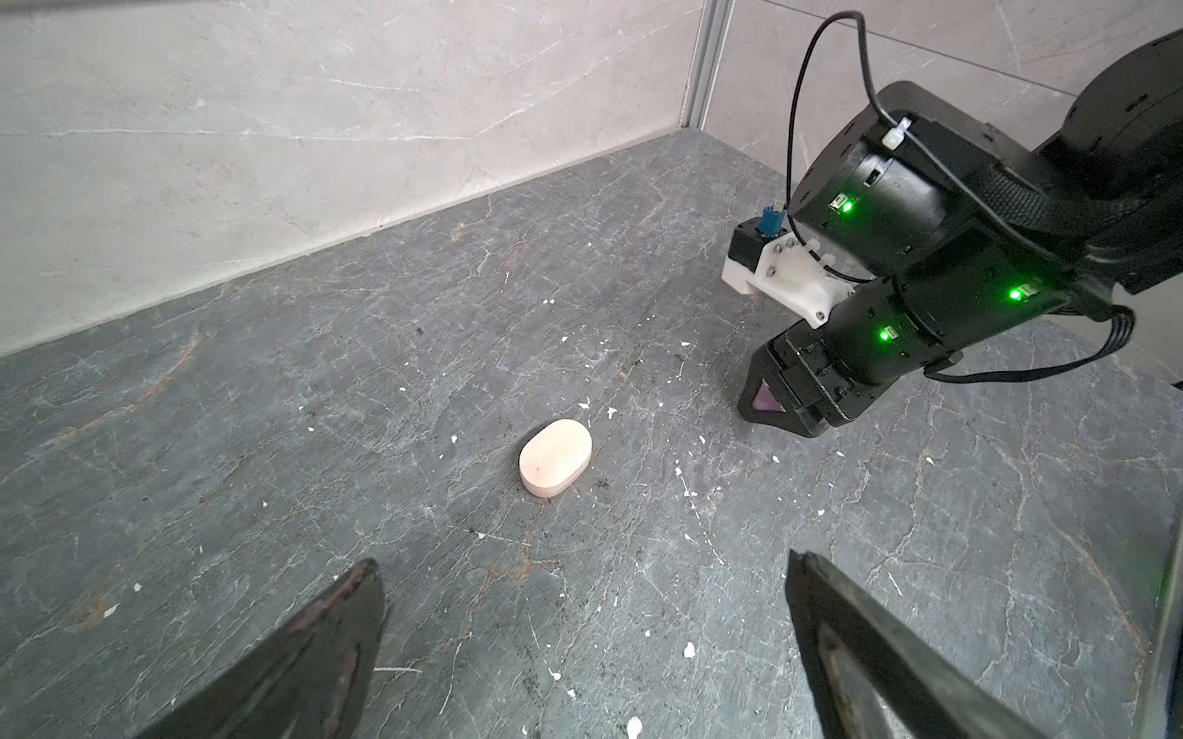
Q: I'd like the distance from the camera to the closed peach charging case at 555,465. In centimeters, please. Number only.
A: 30.3
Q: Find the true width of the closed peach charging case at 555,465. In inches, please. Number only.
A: 2.4
